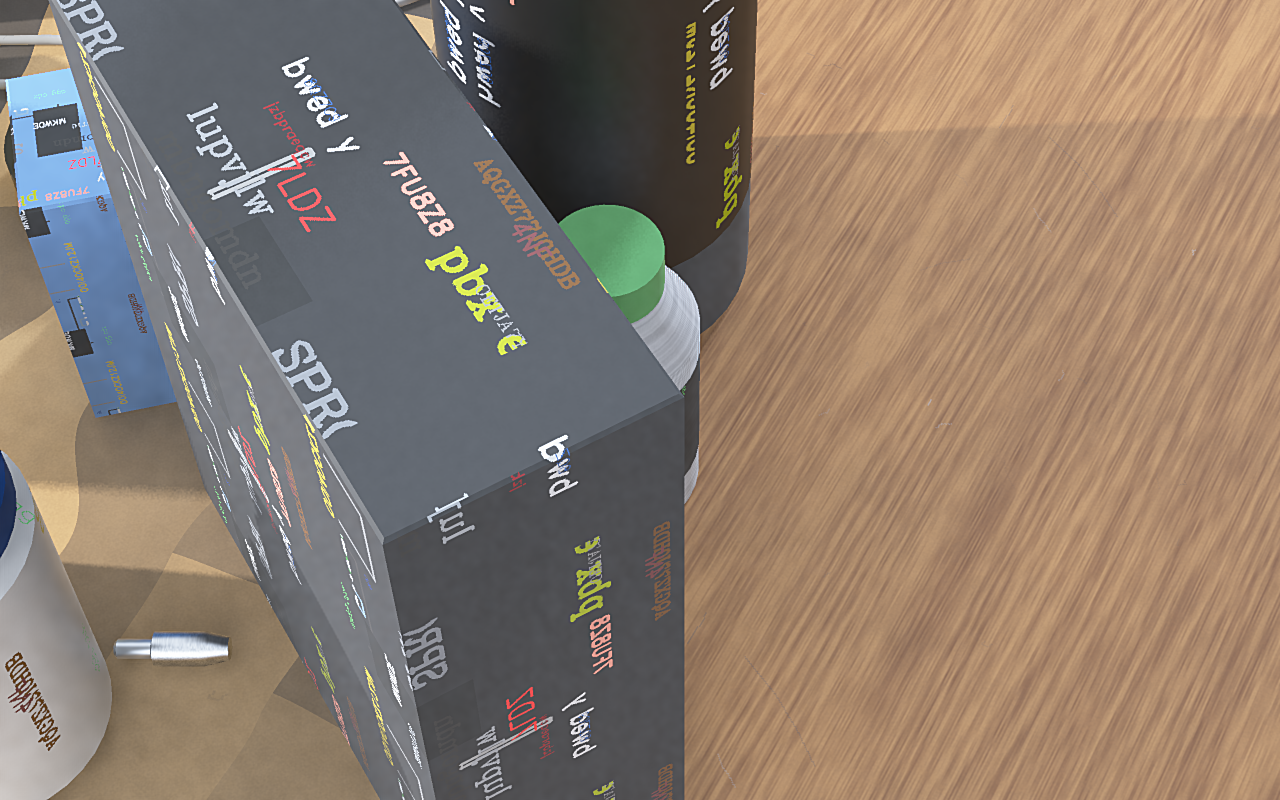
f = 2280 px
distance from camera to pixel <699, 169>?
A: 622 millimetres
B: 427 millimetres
A
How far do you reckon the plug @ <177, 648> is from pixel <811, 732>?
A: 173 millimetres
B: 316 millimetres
A
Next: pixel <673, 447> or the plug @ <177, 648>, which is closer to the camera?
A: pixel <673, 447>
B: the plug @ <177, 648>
A
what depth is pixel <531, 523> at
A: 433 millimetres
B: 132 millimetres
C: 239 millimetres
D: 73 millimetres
A
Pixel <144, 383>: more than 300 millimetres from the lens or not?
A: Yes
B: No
A
